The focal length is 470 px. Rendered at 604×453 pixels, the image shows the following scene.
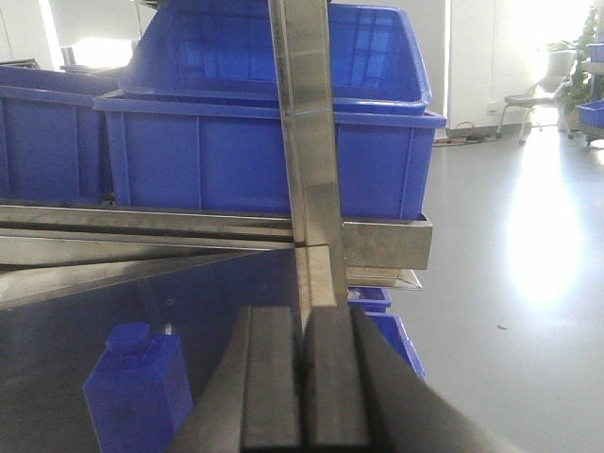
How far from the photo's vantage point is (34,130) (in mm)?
676

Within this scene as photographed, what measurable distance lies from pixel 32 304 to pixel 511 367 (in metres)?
1.296

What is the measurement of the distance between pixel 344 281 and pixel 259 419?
0.540 metres

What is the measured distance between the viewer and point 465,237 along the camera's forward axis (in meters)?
2.293

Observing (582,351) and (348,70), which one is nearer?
(348,70)

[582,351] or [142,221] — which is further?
[582,351]

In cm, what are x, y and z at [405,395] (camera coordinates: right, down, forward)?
(1.7, 3.1, 7.9)

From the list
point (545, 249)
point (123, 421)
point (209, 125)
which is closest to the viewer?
point (123, 421)

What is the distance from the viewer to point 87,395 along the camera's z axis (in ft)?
0.856

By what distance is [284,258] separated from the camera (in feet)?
1.888

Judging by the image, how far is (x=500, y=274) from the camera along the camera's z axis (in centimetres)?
191.8

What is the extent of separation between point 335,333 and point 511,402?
134.8 cm

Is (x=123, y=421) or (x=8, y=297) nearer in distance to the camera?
(x=123, y=421)

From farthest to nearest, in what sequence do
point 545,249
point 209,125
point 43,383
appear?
1. point 545,249
2. point 209,125
3. point 43,383

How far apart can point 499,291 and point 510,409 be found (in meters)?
0.644

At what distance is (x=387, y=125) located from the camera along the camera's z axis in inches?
24.24

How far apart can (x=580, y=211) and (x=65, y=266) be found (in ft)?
8.380

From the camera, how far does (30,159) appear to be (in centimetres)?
68.9

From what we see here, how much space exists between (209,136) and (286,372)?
1.875ft

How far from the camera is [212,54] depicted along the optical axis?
881mm

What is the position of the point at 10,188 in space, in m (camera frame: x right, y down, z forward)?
(-0.436, -0.034, 0.696)

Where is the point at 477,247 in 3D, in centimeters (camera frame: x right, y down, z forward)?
(79.8, 16.9, 216.8)

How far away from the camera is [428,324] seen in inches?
63.84
